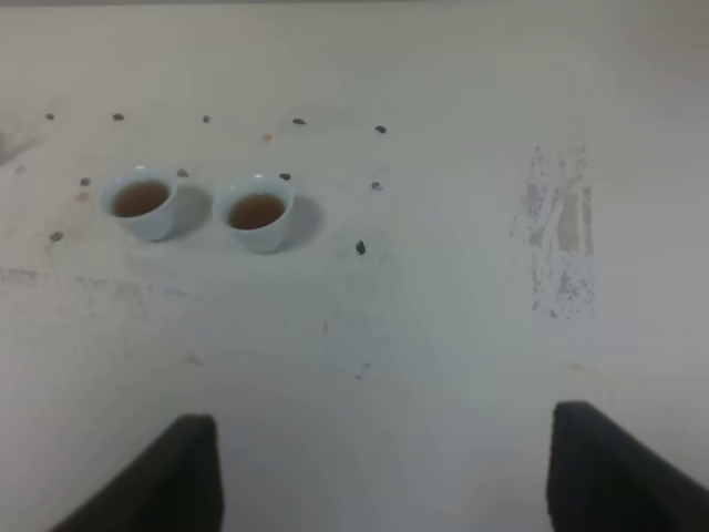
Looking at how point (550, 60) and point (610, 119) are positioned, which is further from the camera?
point (550, 60)

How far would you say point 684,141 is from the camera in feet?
1.741

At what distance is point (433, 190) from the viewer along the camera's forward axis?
20.48 inches

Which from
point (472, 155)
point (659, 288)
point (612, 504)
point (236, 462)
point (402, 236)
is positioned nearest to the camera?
point (612, 504)

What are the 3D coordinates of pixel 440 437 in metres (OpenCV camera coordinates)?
(0.048, 0.098, 0.391)

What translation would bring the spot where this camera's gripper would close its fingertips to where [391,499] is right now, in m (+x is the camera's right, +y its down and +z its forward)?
(0.016, 0.097, 0.250)

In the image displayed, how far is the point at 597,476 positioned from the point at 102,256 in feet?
1.482

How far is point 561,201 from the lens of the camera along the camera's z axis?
1.645 feet

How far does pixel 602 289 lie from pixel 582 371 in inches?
2.61

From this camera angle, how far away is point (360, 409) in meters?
0.406

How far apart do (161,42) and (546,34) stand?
14.81 inches

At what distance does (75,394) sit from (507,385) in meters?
0.270

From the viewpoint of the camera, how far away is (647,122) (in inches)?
21.54

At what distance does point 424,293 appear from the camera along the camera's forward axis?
1.502ft

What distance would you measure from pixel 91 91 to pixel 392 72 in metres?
0.283

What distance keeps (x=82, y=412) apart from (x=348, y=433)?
166 millimetres

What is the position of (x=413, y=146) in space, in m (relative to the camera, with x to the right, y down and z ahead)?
(0.047, -0.099, 0.553)

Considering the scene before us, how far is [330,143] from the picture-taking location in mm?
565

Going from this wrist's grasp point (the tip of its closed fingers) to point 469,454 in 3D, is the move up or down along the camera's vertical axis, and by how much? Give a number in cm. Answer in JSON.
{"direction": "down", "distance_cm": 7.6}

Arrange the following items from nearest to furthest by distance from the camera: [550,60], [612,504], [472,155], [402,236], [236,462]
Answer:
1. [612,504]
2. [236,462]
3. [402,236]
4. [472,155]
5. [550,60]

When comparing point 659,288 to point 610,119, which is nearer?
point 659,288

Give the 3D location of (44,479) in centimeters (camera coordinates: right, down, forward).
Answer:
(-18.0, 12.3, 39.4)

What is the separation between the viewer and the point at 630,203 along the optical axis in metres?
0.494

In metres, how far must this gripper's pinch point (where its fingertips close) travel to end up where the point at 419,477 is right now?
0.273

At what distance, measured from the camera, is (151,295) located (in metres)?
0.476

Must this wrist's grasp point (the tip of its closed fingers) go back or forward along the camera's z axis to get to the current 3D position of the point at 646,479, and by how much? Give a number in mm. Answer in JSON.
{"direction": "back", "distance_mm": 19}

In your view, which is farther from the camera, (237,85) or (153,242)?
(237,85)
